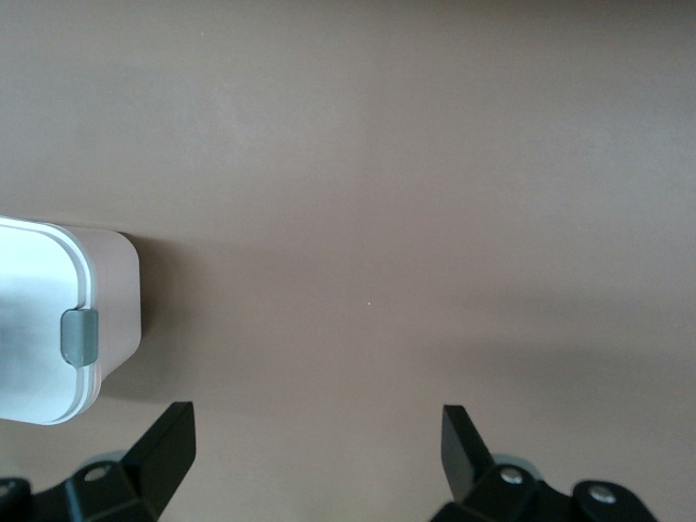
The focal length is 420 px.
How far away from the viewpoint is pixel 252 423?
2.089ft

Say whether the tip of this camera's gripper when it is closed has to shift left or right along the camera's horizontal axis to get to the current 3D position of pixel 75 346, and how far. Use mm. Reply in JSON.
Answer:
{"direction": "left", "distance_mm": 280}

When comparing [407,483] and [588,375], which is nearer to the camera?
[588,375]

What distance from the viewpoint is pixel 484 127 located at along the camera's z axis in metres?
0.532

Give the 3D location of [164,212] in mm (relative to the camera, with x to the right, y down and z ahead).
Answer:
(-262, -71, 591)

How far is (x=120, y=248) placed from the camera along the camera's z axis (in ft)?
1.828

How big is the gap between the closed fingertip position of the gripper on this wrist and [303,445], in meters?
0.523

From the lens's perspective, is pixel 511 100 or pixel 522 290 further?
pixel 522 290

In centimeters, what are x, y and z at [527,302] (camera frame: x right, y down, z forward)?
(23.9, 5.4, 56.6)

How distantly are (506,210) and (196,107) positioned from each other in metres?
0.434

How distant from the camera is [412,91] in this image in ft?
1.748

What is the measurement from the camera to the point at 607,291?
1.817 ft

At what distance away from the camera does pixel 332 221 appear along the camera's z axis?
571mm

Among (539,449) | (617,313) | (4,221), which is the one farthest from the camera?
(539,449)

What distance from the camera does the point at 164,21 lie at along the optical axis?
1.788 ft

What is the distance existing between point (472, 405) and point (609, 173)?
14.12 inches

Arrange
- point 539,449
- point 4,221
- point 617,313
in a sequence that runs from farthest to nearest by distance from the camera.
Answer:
point 539,449 → point 617,313 → point 4,221

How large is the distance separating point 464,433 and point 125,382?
65.8 cm

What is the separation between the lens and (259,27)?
0.536m

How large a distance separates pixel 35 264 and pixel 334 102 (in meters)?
0.395

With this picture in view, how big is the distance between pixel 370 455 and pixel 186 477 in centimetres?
29.9

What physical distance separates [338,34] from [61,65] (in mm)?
382

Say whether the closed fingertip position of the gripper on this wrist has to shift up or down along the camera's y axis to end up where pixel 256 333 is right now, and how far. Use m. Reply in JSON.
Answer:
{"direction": "down", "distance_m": 0.043}

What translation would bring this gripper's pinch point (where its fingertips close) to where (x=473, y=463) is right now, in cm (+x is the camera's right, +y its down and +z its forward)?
(4.4, -0.5, -4.9)

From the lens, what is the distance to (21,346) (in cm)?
46.8

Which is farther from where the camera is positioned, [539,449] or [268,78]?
[539,449]

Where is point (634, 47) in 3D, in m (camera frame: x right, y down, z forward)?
(0.340, -0.259, 0.500)
